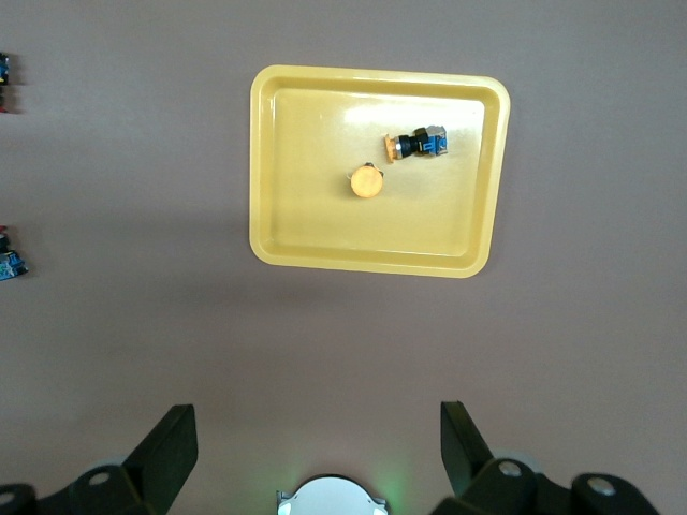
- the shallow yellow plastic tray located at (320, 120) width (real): 33 centimetres
